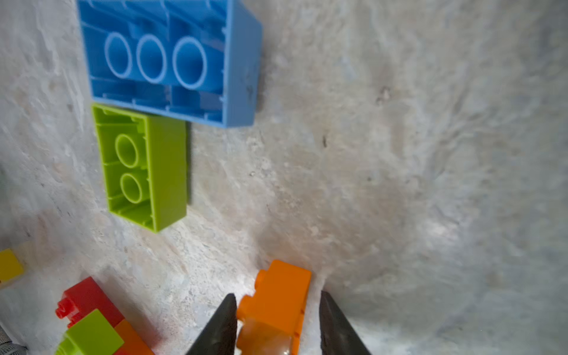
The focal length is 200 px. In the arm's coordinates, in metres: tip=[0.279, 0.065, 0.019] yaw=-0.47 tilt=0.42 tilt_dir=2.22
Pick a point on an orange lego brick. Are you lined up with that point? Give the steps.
Orange lego brick: pixel (282, 276)
Spot straight below the gripper: (276, 301)
Gap right in the picture ≈ 0.002 m
Gap up in the picture ≈ 0.013 m
Picture right, in the arm's axes = (cos(yaw), sin(yaw)) = (cos(-0.47), sin(-0.47)) = (0.892, -0.453)
Picture up, in the arm's axes = (-sin(yaw), cos(yaw)) = (0.453, 0.892)
Move = gap right × picture right + gap up × picture up = 0.002 × (0.892, -0.453) + 0.013 × (0.453, 0.892) = (0.008, 0.011) m
Goal = tip + move = (0.279, 0.065) + (0.008, 0.011) = (0.287, 0.076) m
Distance to move = √(0.008² + 0.011²) = 0.014 m
Lined up (within 0.02 m)? 0.014 < 0.02, so yes
